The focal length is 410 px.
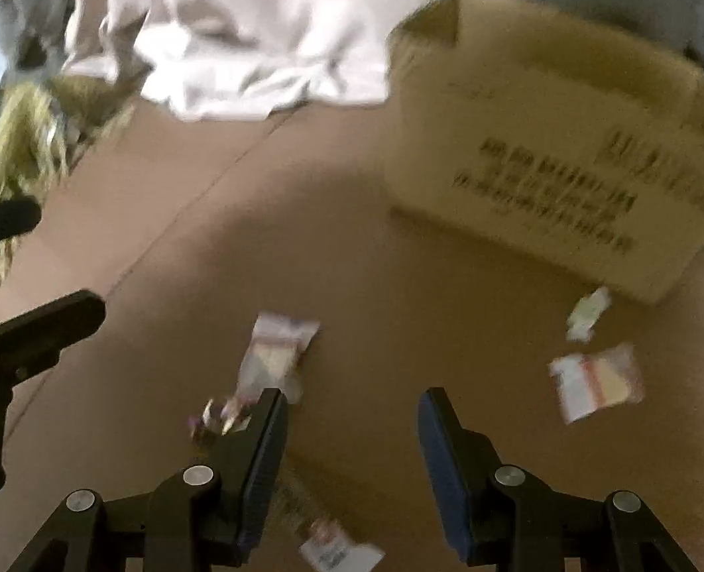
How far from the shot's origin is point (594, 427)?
209mm

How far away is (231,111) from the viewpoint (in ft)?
1.455

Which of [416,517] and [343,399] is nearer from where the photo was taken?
[416,517]

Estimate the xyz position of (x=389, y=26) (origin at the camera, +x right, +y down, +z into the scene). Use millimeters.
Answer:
(36, -249, 334)

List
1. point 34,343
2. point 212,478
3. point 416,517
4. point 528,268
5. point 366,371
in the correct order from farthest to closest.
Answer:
1. point 528,268
2. point 366,371
3. point 416,517
4. point 34,343
5. point 212,478

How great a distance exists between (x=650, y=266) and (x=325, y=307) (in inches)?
9.01

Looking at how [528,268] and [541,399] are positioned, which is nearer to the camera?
[541,399]

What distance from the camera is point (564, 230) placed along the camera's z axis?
9.82 inches

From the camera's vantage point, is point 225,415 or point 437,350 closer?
point 225,415

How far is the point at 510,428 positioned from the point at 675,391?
13.5 cm

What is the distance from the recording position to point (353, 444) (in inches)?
8.61

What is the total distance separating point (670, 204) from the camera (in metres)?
0.184

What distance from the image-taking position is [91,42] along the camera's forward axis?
467mm

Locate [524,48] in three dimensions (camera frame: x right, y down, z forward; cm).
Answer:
(14.8, -20.3, 28.5)

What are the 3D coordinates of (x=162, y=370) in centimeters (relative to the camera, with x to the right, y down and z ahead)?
(-12.8, 5.7, 25.2)

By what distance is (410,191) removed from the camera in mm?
302

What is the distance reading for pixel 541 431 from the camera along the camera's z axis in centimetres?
21.3

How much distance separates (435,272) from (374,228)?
2.44 inches

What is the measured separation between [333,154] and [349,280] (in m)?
0.151

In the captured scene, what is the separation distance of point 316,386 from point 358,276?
8.7cm

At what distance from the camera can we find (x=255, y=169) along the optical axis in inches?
14.70

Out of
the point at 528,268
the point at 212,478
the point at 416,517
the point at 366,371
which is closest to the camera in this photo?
the point at 212,478

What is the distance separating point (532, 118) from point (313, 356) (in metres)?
0.194
